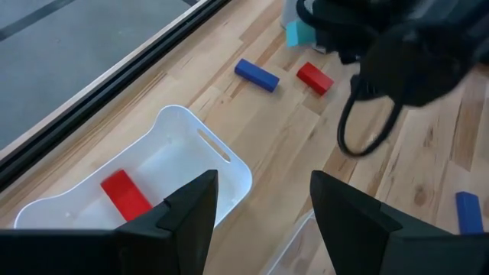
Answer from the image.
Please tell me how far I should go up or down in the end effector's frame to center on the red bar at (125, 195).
Down 0.105 metres
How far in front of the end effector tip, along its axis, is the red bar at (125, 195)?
0.154 metres
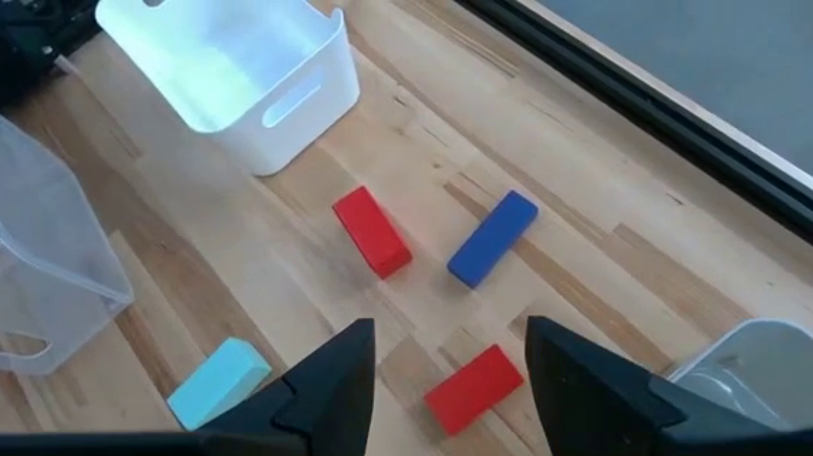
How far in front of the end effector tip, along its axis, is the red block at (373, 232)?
0.220 metres
